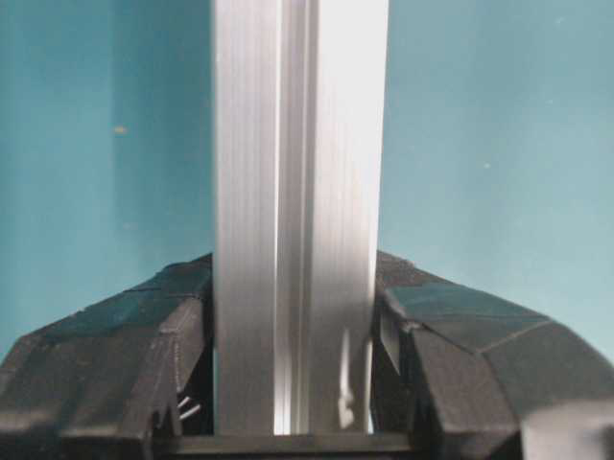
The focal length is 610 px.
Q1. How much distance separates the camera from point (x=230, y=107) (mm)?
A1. 104 mm

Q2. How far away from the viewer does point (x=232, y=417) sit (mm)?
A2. 112 mm

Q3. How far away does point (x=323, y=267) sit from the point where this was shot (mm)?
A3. 108 mm

